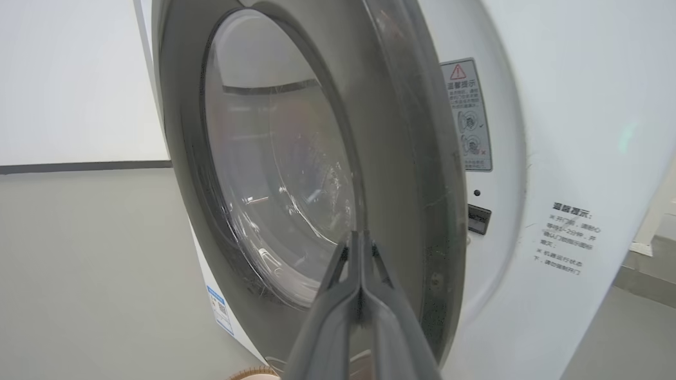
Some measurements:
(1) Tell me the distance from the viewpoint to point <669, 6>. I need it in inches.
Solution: 6 inches.
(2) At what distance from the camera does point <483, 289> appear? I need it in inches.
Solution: 10 inches.
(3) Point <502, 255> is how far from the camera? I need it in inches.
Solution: 10 inches.
